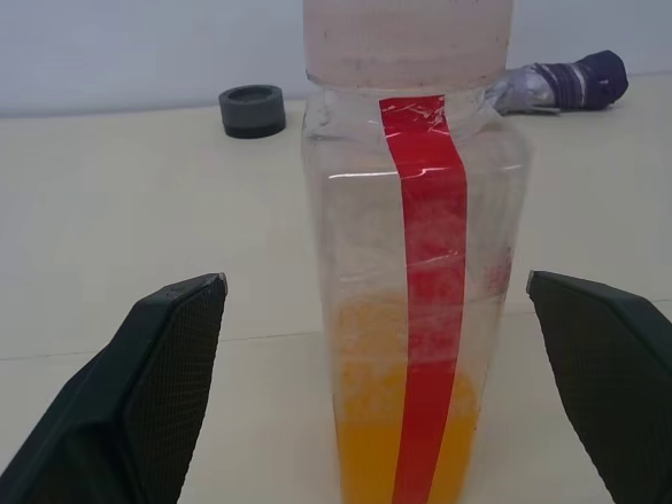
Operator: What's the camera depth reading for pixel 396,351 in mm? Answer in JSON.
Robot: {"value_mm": 111}
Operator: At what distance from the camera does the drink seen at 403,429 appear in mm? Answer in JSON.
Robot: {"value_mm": 125}
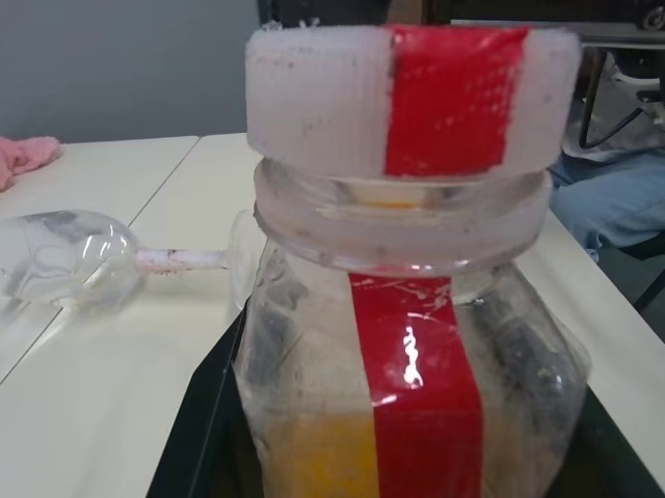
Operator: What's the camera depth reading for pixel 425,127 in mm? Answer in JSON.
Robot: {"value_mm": 63}
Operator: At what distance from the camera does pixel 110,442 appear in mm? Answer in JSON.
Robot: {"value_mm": 214}
